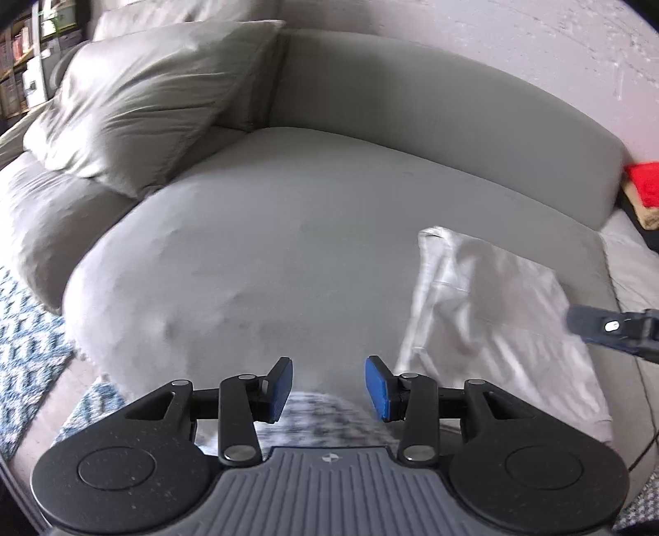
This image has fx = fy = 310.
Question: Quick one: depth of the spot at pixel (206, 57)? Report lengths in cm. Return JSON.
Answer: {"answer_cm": 43.9}

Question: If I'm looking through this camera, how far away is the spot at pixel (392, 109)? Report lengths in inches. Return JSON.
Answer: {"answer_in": 22.6}

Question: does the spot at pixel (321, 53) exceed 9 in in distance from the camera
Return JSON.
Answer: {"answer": true}

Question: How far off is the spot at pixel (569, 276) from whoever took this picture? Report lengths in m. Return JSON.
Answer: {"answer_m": 0.383}

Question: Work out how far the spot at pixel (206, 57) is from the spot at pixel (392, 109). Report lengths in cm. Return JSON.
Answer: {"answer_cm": 41.0}

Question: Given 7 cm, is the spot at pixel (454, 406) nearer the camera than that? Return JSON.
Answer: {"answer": false}

